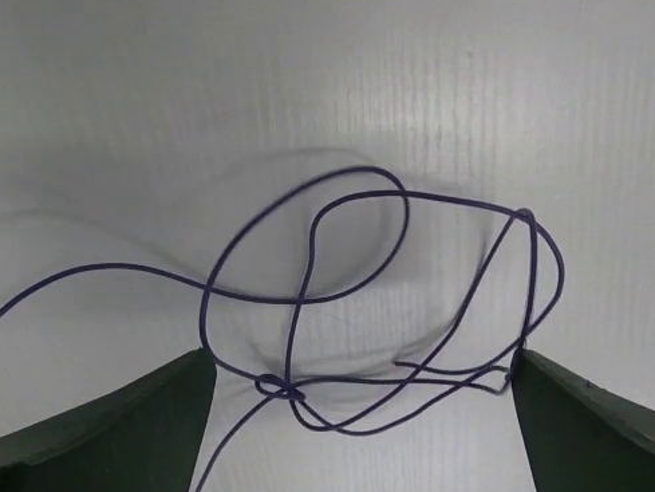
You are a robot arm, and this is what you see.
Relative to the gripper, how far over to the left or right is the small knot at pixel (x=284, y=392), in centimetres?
left: 2.4 cm
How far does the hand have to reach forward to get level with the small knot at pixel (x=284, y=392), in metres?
0.026 m
